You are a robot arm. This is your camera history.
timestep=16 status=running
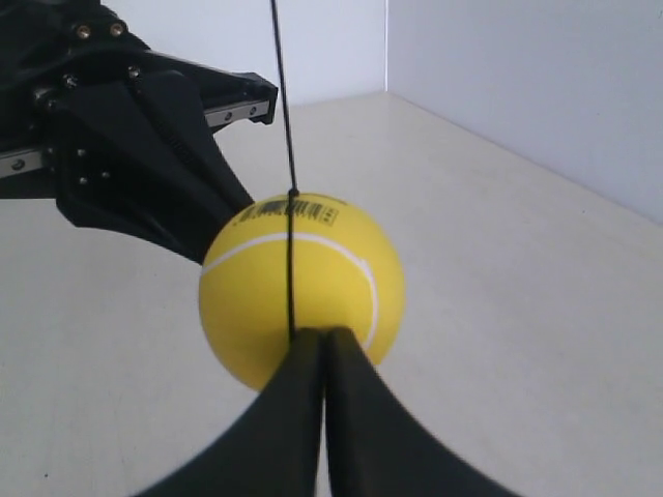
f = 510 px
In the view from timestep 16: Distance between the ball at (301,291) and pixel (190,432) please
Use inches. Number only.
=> 8.8
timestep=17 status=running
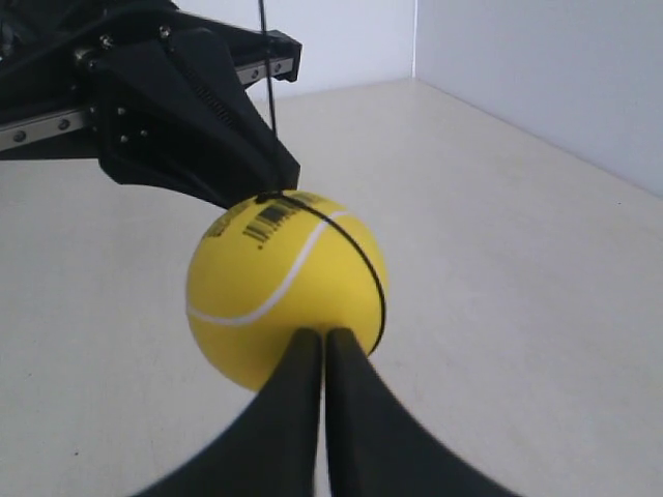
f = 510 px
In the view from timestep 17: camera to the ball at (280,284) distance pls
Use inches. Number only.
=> 4.5
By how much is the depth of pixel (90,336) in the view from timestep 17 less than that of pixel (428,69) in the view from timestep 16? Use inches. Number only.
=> 18.4
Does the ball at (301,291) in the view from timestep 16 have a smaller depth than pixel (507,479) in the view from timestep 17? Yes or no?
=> Yes.
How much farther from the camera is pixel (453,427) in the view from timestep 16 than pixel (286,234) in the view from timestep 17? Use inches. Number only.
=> 6.8
